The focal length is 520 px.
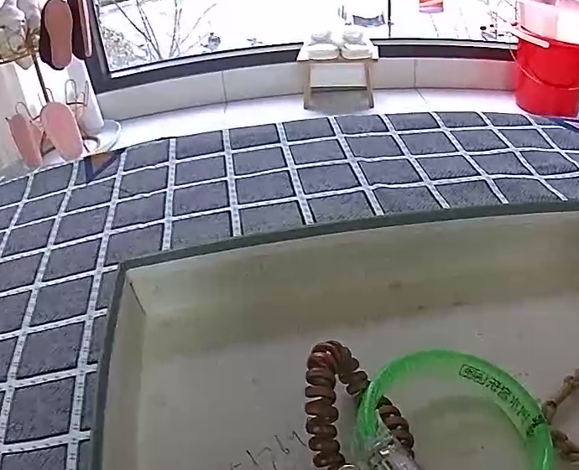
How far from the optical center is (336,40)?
176.0cm

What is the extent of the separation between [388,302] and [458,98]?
184.8 centimetres

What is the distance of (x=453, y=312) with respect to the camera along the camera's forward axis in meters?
0.235

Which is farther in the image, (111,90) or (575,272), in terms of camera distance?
(111,90)

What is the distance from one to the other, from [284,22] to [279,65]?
7.19 inches

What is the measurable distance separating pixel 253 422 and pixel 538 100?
1868 mm

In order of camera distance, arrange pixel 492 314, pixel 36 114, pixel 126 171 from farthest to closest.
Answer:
pixel 36 114 > pixel 126 171 > pixel 492 314

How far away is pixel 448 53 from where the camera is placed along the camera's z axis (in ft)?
6.181

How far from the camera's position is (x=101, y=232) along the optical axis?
13.01 inches

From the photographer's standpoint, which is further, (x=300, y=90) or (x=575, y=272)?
(x=300, y=90)

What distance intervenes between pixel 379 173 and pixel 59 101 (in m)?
1.671

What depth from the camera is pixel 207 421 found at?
7.89 inches

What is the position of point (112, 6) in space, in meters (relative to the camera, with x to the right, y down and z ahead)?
(-0.680, -0.929, 1.811)

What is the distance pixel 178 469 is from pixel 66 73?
1835 mm

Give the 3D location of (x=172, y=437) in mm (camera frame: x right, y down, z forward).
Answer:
(-49, 81, 195)

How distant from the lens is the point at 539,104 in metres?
1.724

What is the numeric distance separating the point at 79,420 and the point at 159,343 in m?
0.053

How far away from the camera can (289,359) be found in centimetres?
22.2

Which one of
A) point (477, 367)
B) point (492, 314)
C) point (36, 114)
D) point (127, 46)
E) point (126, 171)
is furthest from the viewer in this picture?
point (127, 46)

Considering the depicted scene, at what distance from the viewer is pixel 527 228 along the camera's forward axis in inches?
9.99

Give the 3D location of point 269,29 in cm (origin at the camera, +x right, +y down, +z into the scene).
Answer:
(-8.5, -81.2, 191.7)

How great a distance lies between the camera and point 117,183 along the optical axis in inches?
15.02

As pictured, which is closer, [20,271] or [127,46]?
[20,271]
